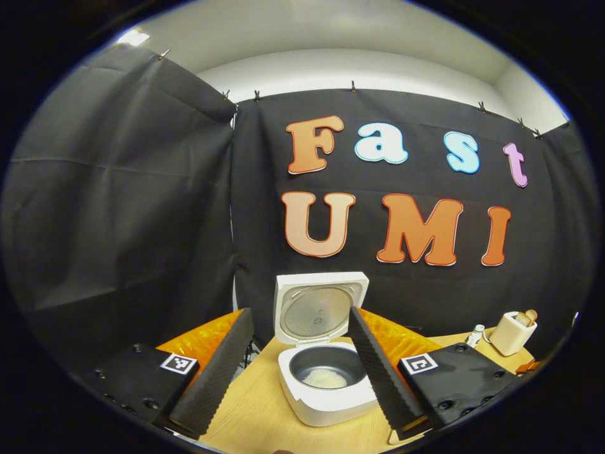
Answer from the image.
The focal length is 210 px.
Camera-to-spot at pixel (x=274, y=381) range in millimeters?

454

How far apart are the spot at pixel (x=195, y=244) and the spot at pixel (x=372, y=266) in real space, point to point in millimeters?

715

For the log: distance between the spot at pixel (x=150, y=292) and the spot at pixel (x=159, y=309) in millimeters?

87

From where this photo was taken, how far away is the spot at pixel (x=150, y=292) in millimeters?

496

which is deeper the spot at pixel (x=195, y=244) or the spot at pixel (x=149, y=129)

spot at pixel (x=195, y=244)

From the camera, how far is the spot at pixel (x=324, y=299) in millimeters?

455

